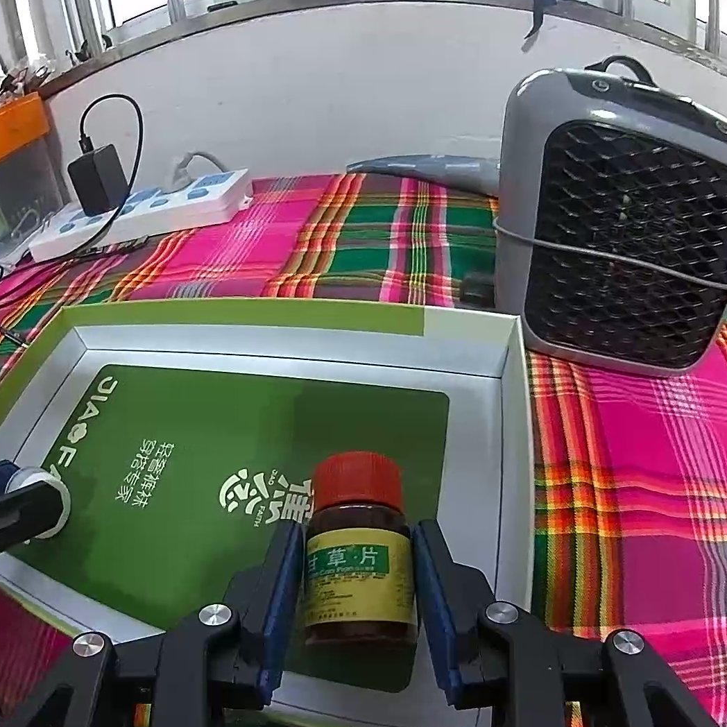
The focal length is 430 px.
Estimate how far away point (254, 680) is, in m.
0.065
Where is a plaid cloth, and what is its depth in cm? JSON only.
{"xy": [696, 519], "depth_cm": 12.7}
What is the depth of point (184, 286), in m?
0.246
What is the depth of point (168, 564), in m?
0.138
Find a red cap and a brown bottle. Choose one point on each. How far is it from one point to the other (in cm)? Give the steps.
Red cap: pixel (349, 475), depth ≈ 11.9 cm
Brown bottle: pixel (357, 535), depth ≈ 10.3 cm
Gap across the image ≈ 1.3 cm
Depth gap = 11.9 - 10.3 = 1.6 cm
Distance = √(gap across the image² + depth gap²) = √(1.3² + 1.6²) = 2.1 cm
